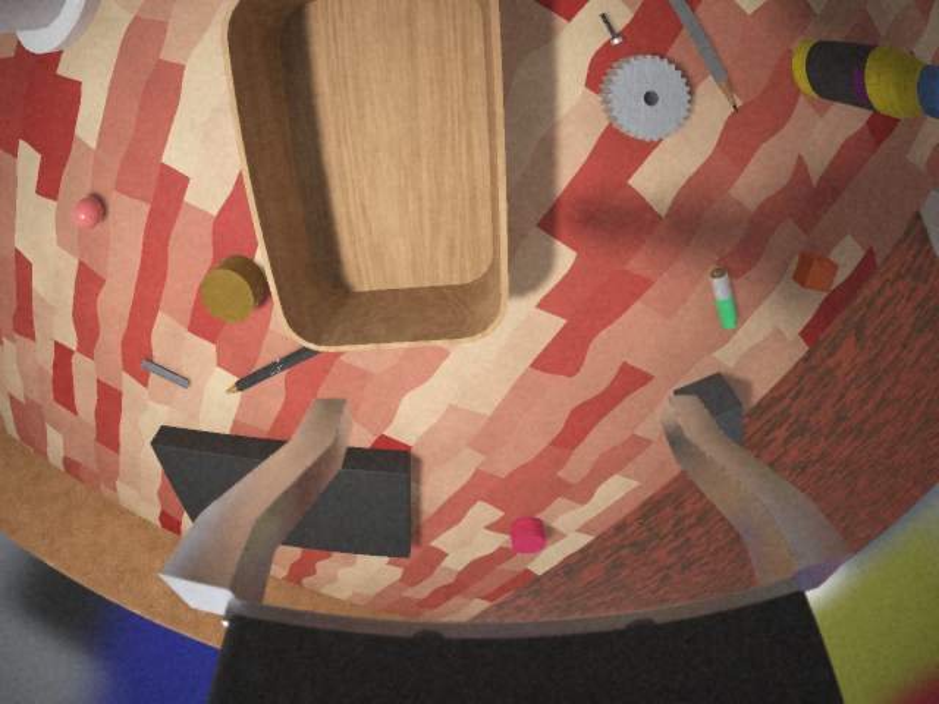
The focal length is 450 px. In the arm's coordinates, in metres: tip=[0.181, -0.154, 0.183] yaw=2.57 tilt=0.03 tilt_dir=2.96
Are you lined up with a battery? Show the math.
Battery: at (724, 298)
Spot straight below the gripper: (480, 207)
Error right in the image ~ 0.181 m
Error up in the image ~ -0.058 m
Image right, in the arm's axes = (cos(yaw), sin(yaw)) = (cos(2.57), sin(2.57)) = (-0.841, 0.541)
Image up, in the arm's axes = (-sin(yaw), cos(yaw)) = (-0.541, -0.841)
Move = error right * image right + error up * image up = 0.181 * (-0.841, 0.541) + (-0.058) * (-0.541, -0.841) = (-0.121, 0.147) m
Target = tip + move = (0.181, -0.154) + (-0.121, 0.147) = (0.060, -0.007) m
Length of the move = sqrt((-0.121)**2 + 0.147**2) = 0.190 m
Lined up (within 0.02 m)? 0.190 >= 0.02, so no
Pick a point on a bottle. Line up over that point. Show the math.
Bottle: at (867, 78)
Spot straight below the gripper: (480, 207)
Error right in the image ~ 0.215 m
Error up in the image ~ 0.120 m
Image right, in the arm's axes = (cos(yaw), sin(yaw)) = (cos(2.57), sin(2.57)) = (-0.841, 0.541)
Image up, in the arm's axes = (-sin(yaw), cos(yaw)) = (-0.541, -0.841)
Move = error right * image right + error up * image up = 0.215 * (-0.841, 0.541) + 0.120 * (-0.541, -0.841) = (-0.246, 0.015) m
Target = tip + move = (0.181, -0.154) + (-0.246, 0.015) = (-0.065, -0.139) m
Length of the move = sqrt((-0.246)**2 + 0.015**2) = 0.246 m
Already lined up (within 0.02 m)? 0.246 >= 0.02, so no
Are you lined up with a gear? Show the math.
Gear: at (659, 97)
Spot straight below the gripper: (480, 207)
Error right in the image ~ 0.103 m
Error up in the image ~ 0.078 m
Image right, in the arm's axes = (cos(yaw), sin(yaw)) = (cos(2.57), sin(2.57)) = (-0.841, 0.541)
Image up, in the arm's axes = (-sin(yaw), cos(yaw)) = (-0.541, -0.841)
Move = error right * image right + error up * image up = 0.103 * (-0.841, 0.541) + 0.078 * (-0.541, -0.841) = (-0.129, -0.010) m
Target = tip + move = (0.181, -0.154) + (-0.129, -0.010) = (0.052, -0.164) m
Length of the move = sqrt((-0.129)**2 + (-0.010)**2) = 0.129 m
Lined up (within 0.02 m)? 0.129 >= 0.02, so no
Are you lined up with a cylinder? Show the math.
Cylinder: at (234, 288)
Spot straight below the gripper: (480, 207)
Error right in the image ~ -0.168 m
Error up in the image ~ -0.039 m
Image right, in the arm's axes = (cos(yaw), sin(yaw)) = (cos(2.57), sin(2.57)) = (-0.841, 0.541)
Image up, in the arm's axes = (-sin(yaw), cos(yaw)) = (-0.541, -0.841)
Move = error right * image right + error up * image up = -0.168 * (-0.841, 0.541) + (-0.039) * (-0.541, -0.841) = (0.162, -0.058) m
Target = tip + move = (0.181, -0.154) + (0.162, -0.058) = (0.343, -0.212) m
Length of the move = sqrt(0.162**2 + (-0.058)**2) = 0.172 m
Lined up (within 0.02 m)? 0.172 >= 0.02, so no
